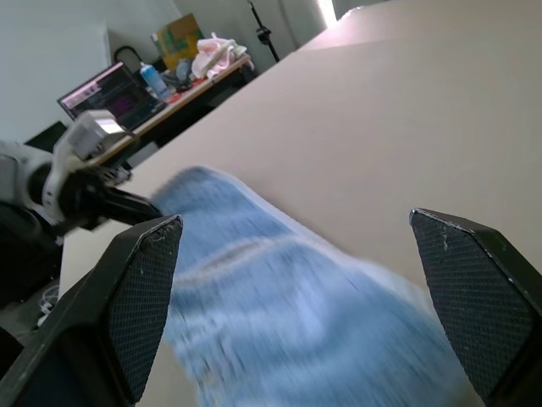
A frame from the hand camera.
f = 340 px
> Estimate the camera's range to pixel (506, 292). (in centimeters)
About 6.2 cm.
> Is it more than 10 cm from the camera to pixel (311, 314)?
yes
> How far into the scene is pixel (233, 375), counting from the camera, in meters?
It's roughly 0.176 m from the lens.
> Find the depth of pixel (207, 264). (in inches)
Roughly 10.1 in from the viewpoint.
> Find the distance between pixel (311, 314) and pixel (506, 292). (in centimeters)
12.1 cm or so.
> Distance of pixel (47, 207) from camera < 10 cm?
no
